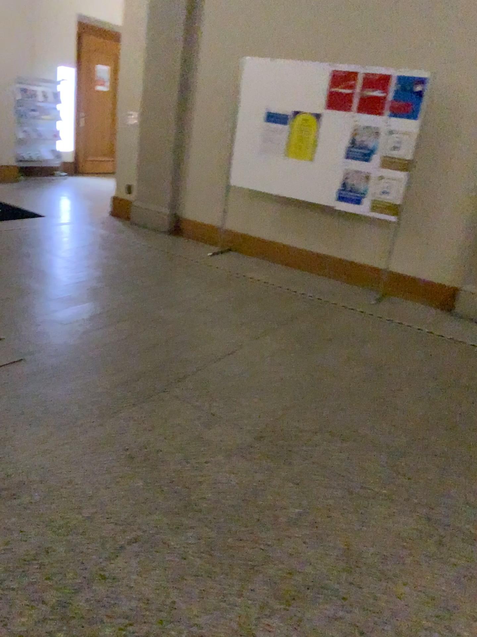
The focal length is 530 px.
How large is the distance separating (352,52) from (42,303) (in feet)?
11.5

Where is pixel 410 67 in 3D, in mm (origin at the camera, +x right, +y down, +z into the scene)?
(1490, -2109, 4547)

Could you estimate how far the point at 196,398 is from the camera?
281 centimetres

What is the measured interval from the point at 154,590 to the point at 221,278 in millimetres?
3542

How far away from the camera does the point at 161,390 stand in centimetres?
283

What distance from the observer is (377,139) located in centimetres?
460

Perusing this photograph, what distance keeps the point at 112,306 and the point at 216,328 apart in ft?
2.68

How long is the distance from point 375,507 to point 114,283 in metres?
2.96

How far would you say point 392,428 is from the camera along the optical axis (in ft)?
9.12

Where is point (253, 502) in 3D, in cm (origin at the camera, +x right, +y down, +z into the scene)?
(6, 75, 208)

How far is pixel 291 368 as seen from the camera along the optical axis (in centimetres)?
331

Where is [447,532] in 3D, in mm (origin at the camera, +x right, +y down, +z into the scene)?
(825, 868, 2070)

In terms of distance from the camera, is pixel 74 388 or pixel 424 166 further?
pixel 424 166

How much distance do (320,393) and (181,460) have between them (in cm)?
107

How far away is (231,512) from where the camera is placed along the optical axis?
201cm

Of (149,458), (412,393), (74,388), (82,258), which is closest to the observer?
(149,458)

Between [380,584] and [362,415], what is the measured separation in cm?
116

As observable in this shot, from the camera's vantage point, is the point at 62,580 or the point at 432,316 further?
the point at 432,316

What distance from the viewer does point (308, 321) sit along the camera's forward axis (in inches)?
164

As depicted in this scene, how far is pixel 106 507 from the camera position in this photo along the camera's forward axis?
6.38 feet

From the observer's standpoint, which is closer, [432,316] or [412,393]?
[412,393]

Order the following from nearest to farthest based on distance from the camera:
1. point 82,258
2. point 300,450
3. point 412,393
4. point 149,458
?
point 149,458
point 300,450
point 412,393
point 82,258

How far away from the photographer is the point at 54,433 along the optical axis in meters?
2.35
